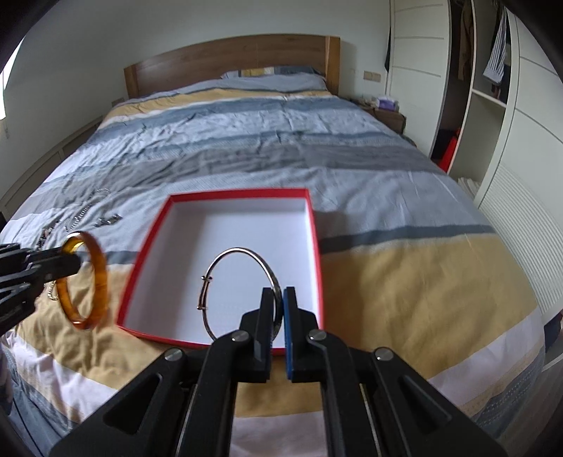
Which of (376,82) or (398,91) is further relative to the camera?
(376,82)

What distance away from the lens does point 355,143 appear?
52.5 cm

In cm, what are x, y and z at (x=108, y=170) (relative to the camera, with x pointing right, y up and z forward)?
(-51.9, 20.2, 48.4)

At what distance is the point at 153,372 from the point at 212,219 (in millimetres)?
266

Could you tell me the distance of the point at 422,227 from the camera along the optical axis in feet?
0.895

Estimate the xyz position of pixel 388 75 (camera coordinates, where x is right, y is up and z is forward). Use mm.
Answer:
(983, 1437, 1328)

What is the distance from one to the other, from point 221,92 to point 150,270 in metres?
1.316

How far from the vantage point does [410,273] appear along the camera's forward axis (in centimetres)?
22.2

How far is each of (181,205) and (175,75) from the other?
5.779 feet

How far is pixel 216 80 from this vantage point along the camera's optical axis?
118.5cm

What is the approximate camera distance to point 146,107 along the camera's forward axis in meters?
1.077

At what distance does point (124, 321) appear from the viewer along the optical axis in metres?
0.172

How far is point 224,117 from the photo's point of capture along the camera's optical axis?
0.754 m

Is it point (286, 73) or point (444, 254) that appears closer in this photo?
point (444, 254)

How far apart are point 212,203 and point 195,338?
7.39 inches

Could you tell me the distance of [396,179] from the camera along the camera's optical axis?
37.7cm

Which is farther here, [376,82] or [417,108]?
[376,82]
